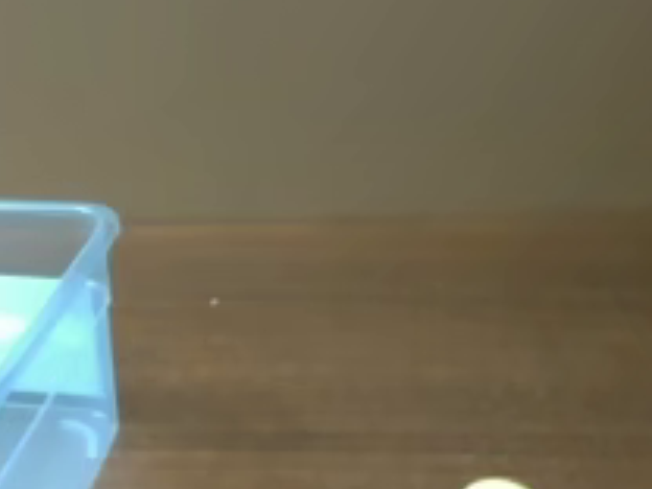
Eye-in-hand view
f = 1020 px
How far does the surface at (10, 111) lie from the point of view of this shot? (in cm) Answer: 60.7 centimeters.
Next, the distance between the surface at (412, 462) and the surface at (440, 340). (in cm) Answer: 9.6 centimeters.
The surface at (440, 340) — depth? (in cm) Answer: 50.2 centimeters.
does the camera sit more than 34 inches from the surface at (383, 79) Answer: No.
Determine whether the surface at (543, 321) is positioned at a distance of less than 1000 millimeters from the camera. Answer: Yes.
